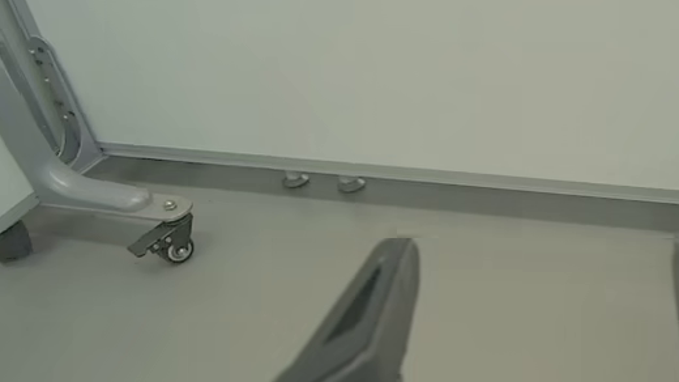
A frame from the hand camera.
Which of the spot at (x=473, y=92) and the spot at (x=59, y=285) is the camera farther from? Tell me briefly. The spot at (x=59, y=285), it's more distant.
I'm trying to tell which is farther from the camera, the spot at (x=507, y=49) or the spot at (x=226, y=22). Tell me briefly. The spot at (x=226, y=22) lies farther out.
Is the spot at (x=472, y=52) farther from the camera than the spot at (x=239, y=162), or is it the other way around? Tell me briefly. Probably the spot at (x=239, y=162).
Please tell me the depth of the spot at (x=351, y=224) as seen from the camera. No need to be exact. Tell me briefly. Maybe 0.89 metres.
